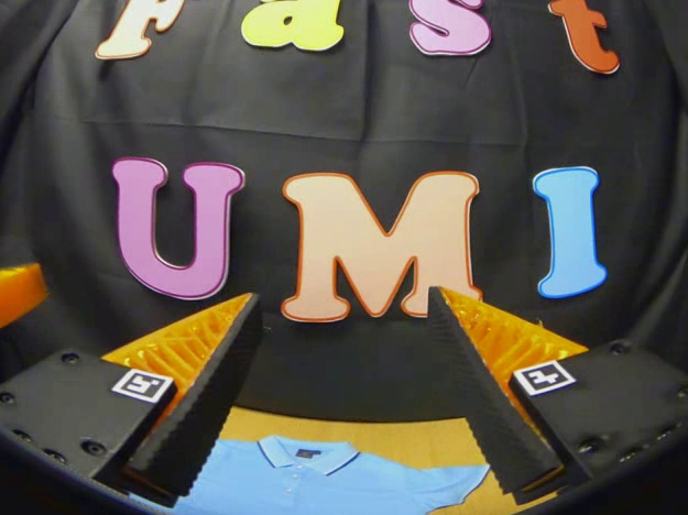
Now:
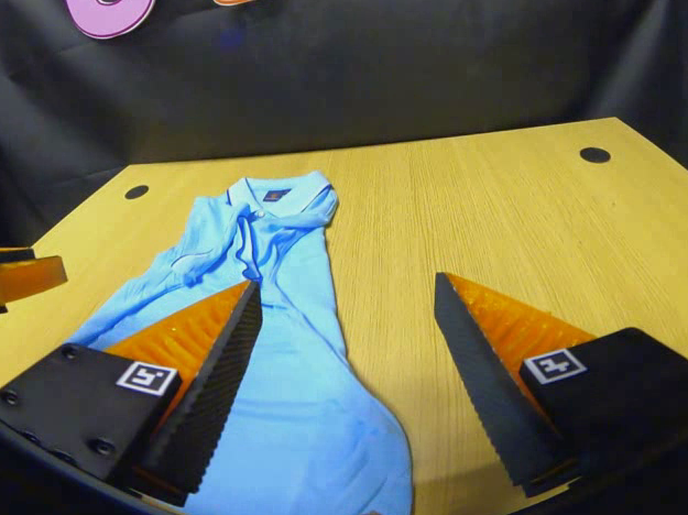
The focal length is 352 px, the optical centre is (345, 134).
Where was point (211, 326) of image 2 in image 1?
on the gripper
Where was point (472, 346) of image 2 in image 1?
on the gripper
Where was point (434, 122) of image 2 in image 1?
hidden
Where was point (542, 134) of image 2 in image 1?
hidden
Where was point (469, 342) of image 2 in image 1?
on the gripper
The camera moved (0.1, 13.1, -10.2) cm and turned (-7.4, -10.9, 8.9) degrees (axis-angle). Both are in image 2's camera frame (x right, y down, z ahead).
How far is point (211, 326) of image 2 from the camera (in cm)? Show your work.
Same point in image 1: it moves with the camera, so can't triangulate
Depth by eye ≈ 9.8 cm
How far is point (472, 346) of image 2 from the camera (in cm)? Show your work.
Same point in image 1: it moves with the camera, so can't triangulate
Depth by eye ≈ 8.9 cm
